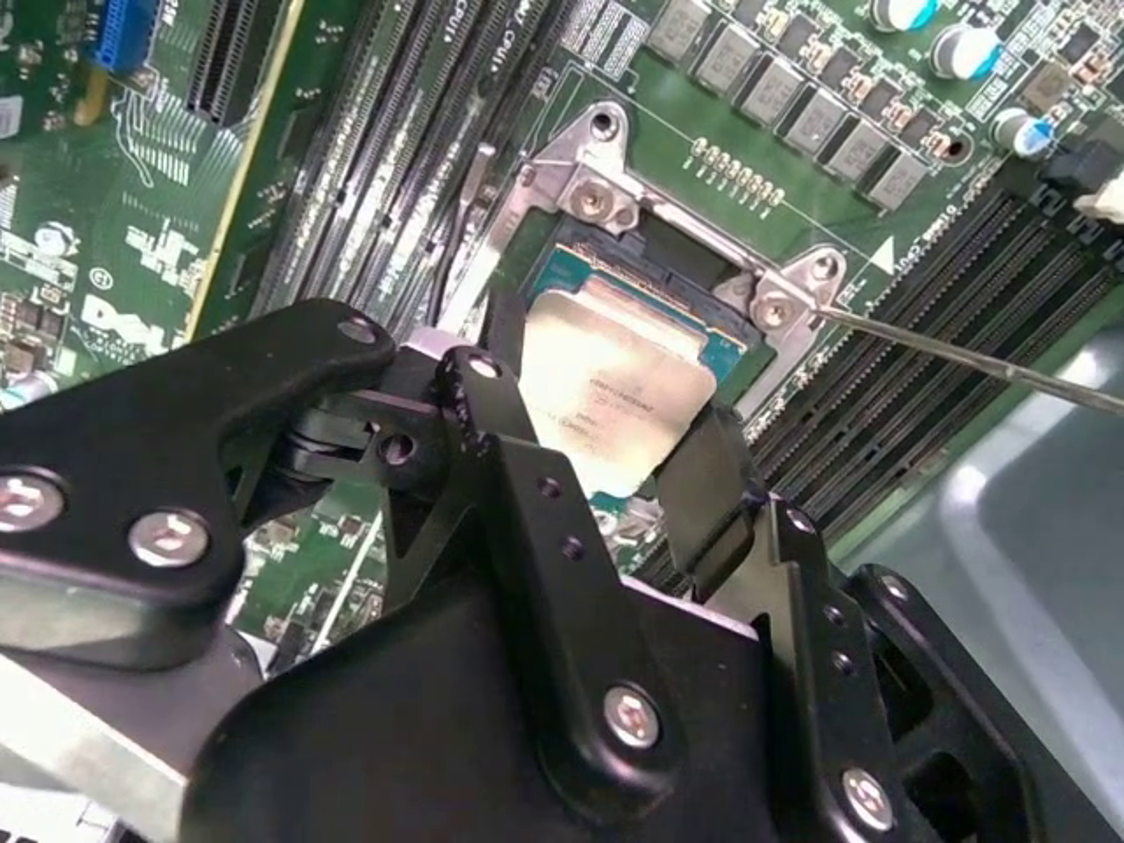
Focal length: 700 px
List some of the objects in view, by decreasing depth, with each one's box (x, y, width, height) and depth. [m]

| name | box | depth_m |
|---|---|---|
| green motherboard | [0, 0, 1124, 664] | 0.147 |
| black expansion slot | [752, 162, 372, 379] | 0.146 |
| metal CPU socket bracket | [441, 100, 406, 316] | 0.139 |
| white blue cylindrical capacitor | [992, 107, 62, 51] | 0.129 |
| black expansion slot | [186, 0, 99, 126] | 0.126 |
| white blue cylindrical capacitor | [931, 23, 72, 58] | 0.122 |

